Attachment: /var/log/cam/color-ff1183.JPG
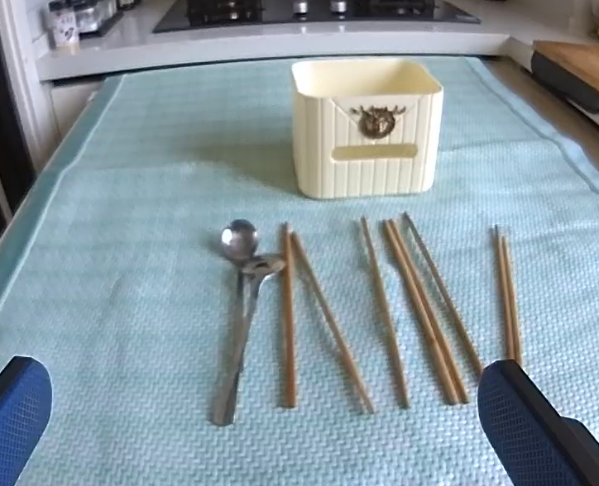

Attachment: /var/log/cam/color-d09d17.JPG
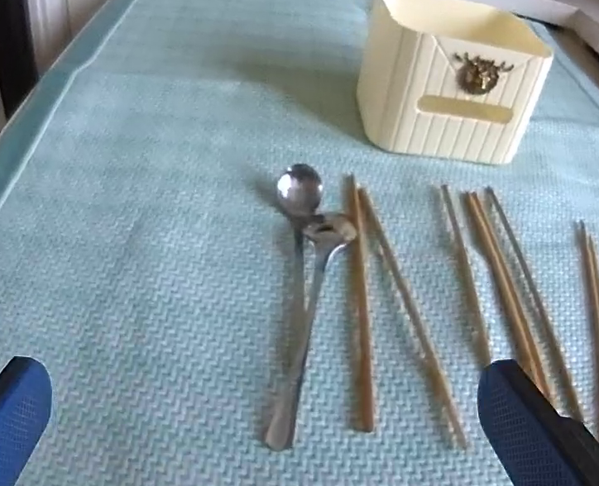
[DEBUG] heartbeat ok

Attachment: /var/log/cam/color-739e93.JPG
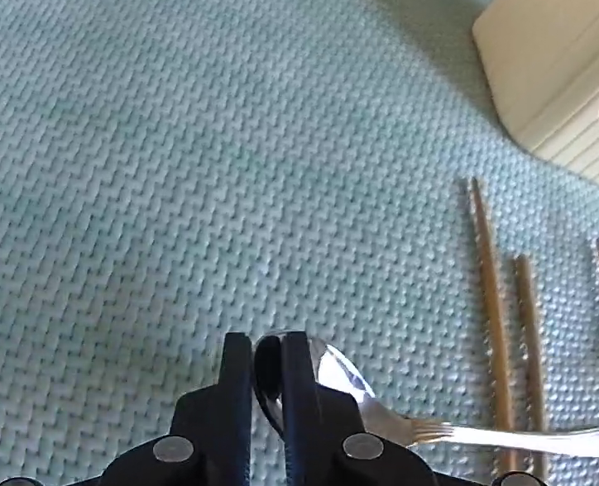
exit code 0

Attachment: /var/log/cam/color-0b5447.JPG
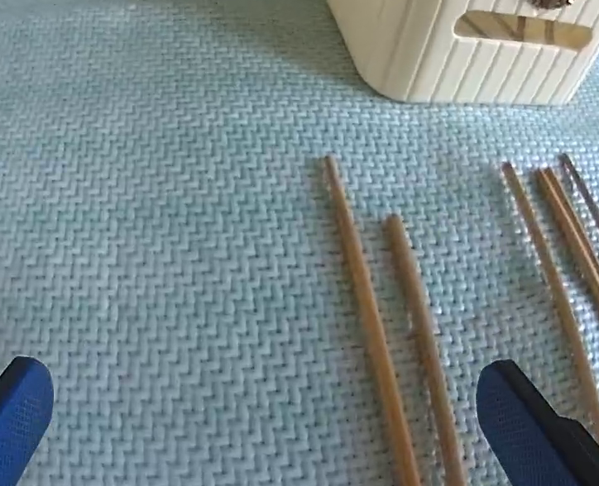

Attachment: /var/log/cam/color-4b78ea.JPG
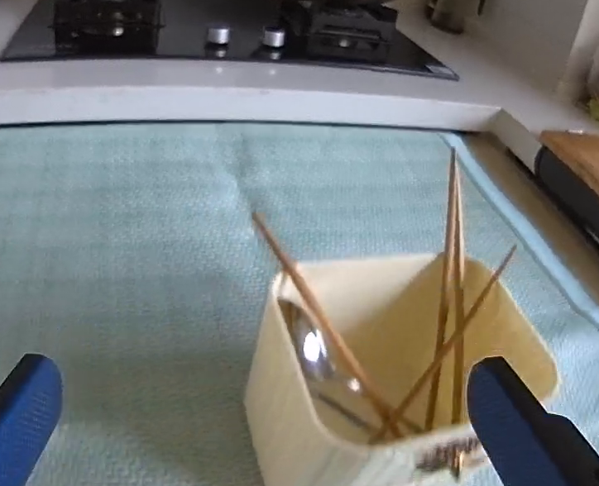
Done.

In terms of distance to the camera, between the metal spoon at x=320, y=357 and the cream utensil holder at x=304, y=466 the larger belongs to the metal spoon.
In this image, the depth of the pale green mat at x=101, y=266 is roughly 0.443 m.
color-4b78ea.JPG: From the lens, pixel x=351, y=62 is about 0.791 m away.
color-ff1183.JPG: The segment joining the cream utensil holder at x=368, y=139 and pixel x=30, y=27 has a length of 0.819 m.
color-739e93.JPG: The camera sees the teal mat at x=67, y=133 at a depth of 0.176 m.
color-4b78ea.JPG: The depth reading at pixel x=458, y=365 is 0.338 m.
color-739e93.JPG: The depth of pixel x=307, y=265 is 0.193 m.
